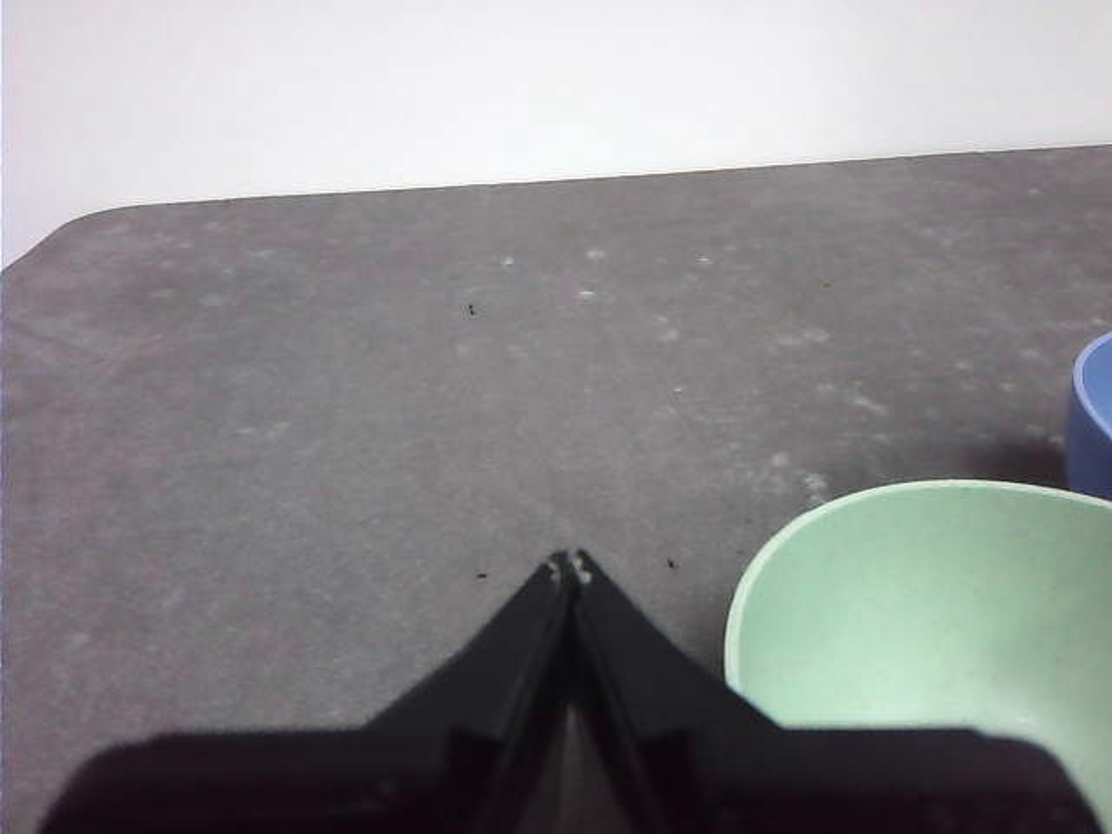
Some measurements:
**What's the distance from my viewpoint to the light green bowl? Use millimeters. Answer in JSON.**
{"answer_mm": 233}

